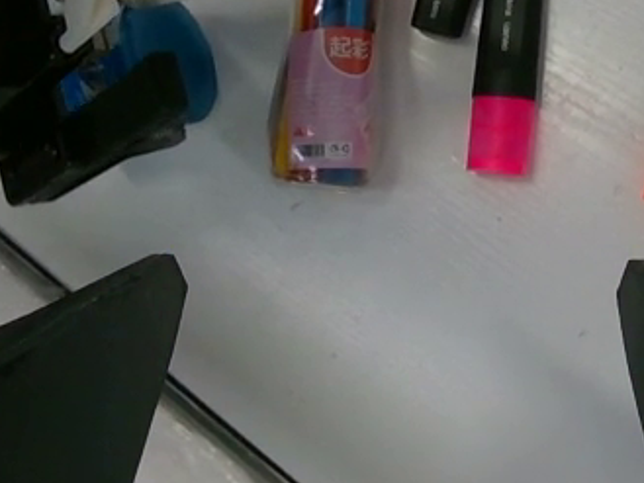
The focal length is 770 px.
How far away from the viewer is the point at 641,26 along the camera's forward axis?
300 mm

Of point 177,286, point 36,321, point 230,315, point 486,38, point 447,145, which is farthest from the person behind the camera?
point 230,315

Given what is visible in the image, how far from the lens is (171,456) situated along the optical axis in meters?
0.41

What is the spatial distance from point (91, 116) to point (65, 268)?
0.18m

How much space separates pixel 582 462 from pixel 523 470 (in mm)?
26

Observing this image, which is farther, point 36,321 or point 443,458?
point 443,458

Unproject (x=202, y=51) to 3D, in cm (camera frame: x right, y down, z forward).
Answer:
(-5.8, -9.4, 38.3)

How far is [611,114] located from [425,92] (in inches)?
3.30

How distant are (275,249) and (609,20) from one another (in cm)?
18.8

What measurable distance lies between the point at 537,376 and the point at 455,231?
0.07 metres

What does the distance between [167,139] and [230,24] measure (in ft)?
0.26

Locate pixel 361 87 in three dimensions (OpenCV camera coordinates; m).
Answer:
(0.017, -0.066, 0.323)

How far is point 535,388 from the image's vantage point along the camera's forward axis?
0.33 meters

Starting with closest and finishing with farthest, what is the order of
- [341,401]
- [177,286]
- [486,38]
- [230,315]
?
[177,286], [486,38], [341,401], [230,315]

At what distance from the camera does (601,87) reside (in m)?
0.31

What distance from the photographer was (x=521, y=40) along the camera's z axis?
310 millimetres

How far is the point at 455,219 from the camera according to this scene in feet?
1.11

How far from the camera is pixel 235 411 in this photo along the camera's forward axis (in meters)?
0.39

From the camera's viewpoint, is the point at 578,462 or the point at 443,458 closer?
the point at 578,462

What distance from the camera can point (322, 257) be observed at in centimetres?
36.9

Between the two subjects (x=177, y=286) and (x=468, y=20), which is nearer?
(x=177, y=286)

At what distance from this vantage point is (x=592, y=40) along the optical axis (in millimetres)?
309

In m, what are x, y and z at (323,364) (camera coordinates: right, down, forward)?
(0.002, 0.057, 0.371)
